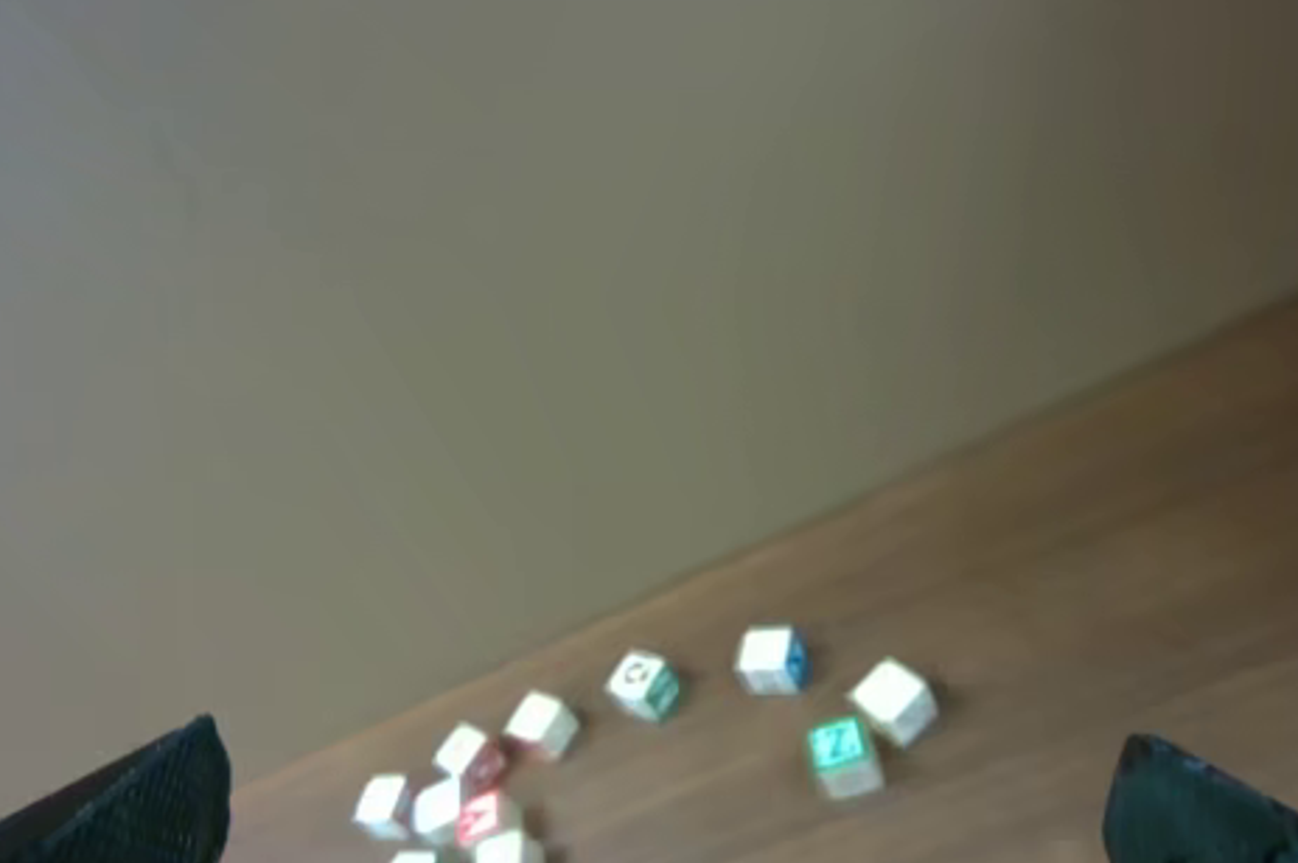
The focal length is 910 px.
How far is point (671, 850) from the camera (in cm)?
53.2
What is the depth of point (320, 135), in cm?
48.8
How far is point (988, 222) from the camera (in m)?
0.582
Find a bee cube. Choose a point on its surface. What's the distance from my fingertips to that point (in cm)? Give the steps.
Where the fingertips would meet: at (667, 779), depth ≈ 9.5 cm
Bee cube: at (842, 755), depth ≈ 49.7 cm
Forward = object depth - fingertip depth = 49.7 - 9.5 = 40.2 cm
Right of the fingertips ≈ 9.5 cm
Down from the fingertips ≈ 13.5 cm
Total distance = √(forward² + right² + down²) = √(40.2² + 9.5² + 13.5²) = 43.5 cm
